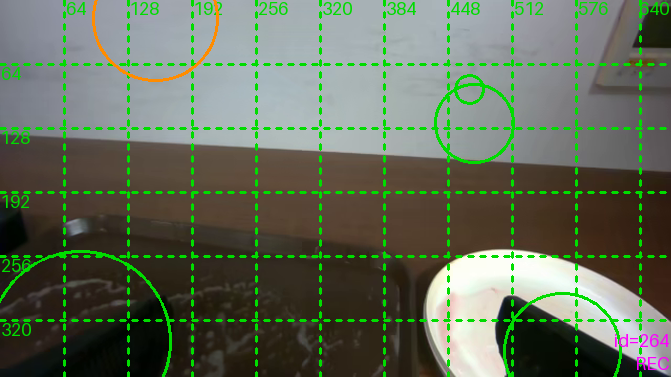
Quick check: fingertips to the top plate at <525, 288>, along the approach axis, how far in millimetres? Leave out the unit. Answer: 192
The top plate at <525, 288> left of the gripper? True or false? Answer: False
